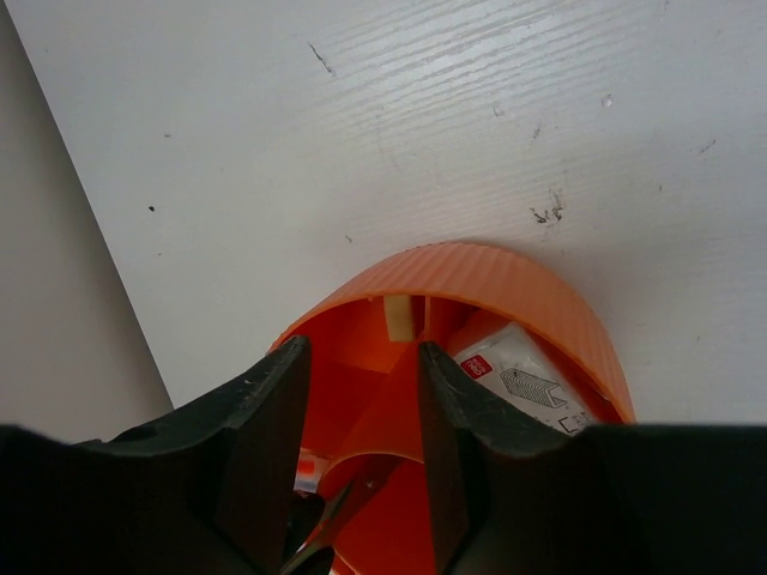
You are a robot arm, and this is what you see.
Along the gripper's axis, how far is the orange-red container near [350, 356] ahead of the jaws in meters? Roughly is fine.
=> 0.05
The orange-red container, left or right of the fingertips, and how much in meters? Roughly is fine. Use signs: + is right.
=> -0.01
